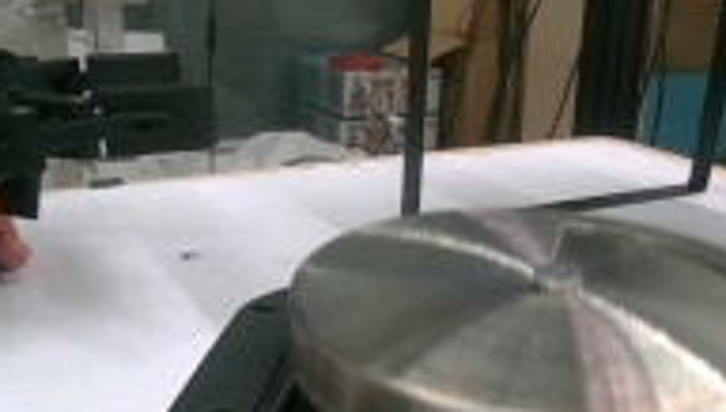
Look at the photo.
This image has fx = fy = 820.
| range to the round brushed-metal lid seen at (561, 353) (centimeters) | 7.7 |
| the point at (319, 376) camera distance (centimeters) | 7.9 |
| the point at (674, 379) z distance from camera (centimeters) | 7.2 |
| camera-nearest of the point at (667, 122) and the point at (262, 379) | point at (262, 379) |
| camera depth of the point at (319, 372) (centimeters) | 7.9 |
| camera range to the point at (77, 35) (centimeters) | 171.4 |
